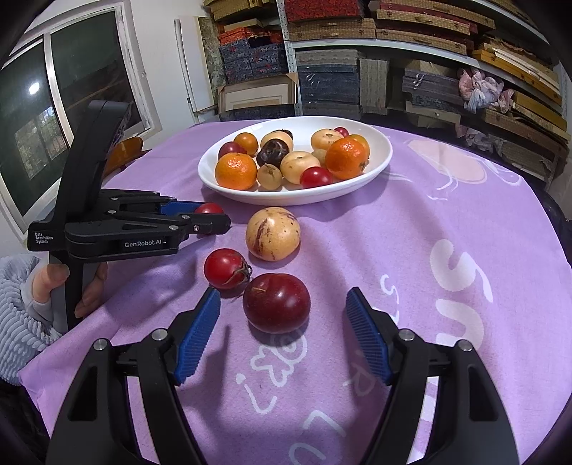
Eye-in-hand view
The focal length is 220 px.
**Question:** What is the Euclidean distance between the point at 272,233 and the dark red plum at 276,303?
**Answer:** 2.5 inches

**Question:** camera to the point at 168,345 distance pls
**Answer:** 2.6 inches

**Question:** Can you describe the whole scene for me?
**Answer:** A table with a patterned purple cloth holds a white bowl of round fruit-like items, with a few more lying in front of it. On the left, a hand holds a black gripper that has a small red item at its tip. Behind the table are shelves stacked with boxes and other goods, and a window is on the left.

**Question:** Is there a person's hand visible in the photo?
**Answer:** Yes, a hand is visible on the left side, holding a black device.

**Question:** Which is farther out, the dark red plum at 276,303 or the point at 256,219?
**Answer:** The point at 256,219

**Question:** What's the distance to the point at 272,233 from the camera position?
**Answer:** 6.5 inches

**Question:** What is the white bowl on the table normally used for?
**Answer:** Holding or serving food

